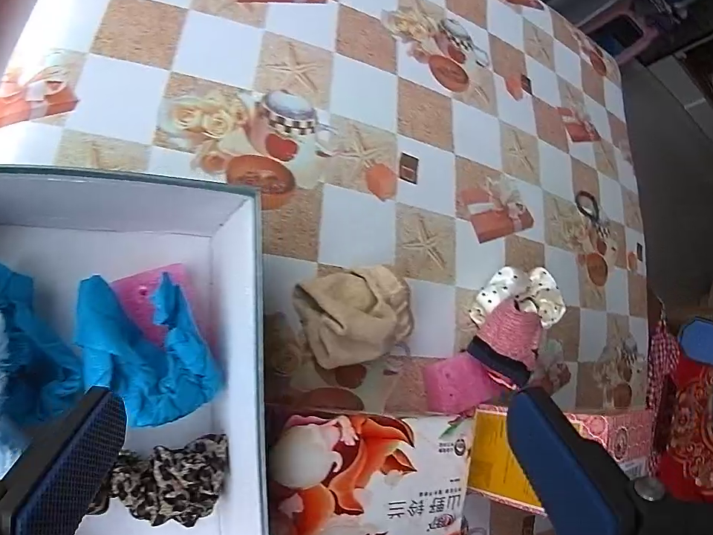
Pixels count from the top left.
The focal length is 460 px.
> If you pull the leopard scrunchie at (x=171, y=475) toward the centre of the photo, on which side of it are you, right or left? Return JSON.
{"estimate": "right"}
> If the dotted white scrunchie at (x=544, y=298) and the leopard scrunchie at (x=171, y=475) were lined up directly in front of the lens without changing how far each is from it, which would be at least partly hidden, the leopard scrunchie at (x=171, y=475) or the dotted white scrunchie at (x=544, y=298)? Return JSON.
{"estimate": "the dotted white scrunchie"}
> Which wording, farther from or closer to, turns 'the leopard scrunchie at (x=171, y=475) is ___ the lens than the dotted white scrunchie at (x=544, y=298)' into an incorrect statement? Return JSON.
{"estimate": "farther from"}
